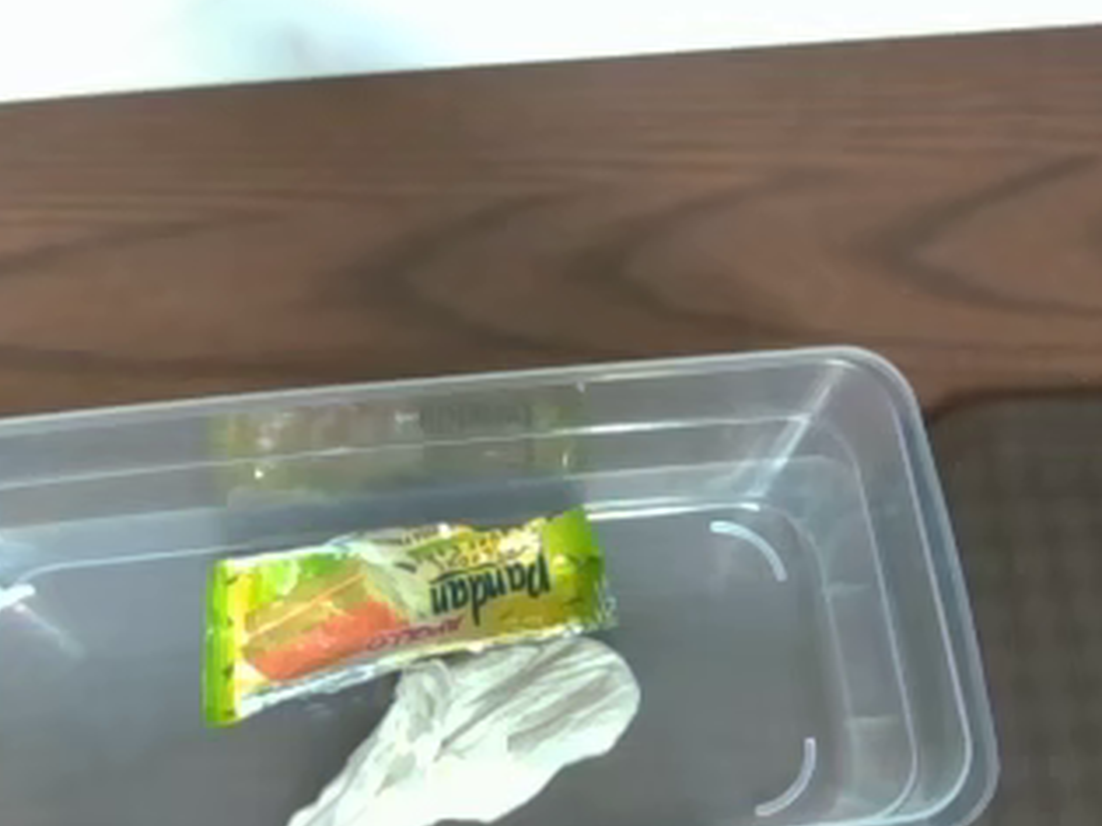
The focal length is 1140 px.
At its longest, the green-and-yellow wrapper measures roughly 13.2 cm.
